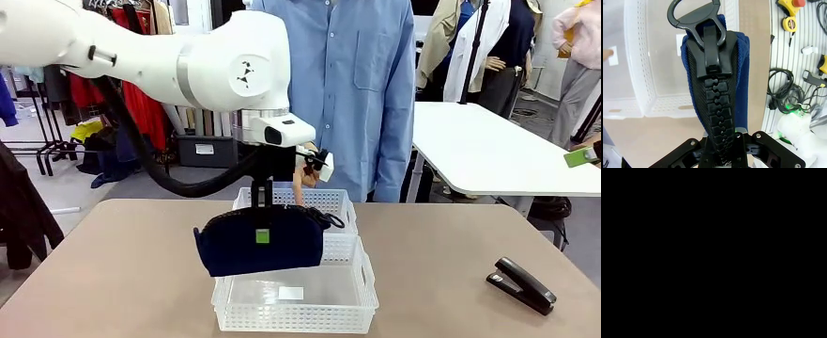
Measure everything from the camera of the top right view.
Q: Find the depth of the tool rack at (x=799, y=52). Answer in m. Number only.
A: 0.463
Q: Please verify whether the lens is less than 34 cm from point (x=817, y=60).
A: No
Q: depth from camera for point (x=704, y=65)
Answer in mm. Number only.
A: 73
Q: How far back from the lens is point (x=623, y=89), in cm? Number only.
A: 29.7
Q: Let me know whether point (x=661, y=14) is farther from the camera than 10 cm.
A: Yes
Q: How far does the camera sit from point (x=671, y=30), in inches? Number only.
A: 10.3
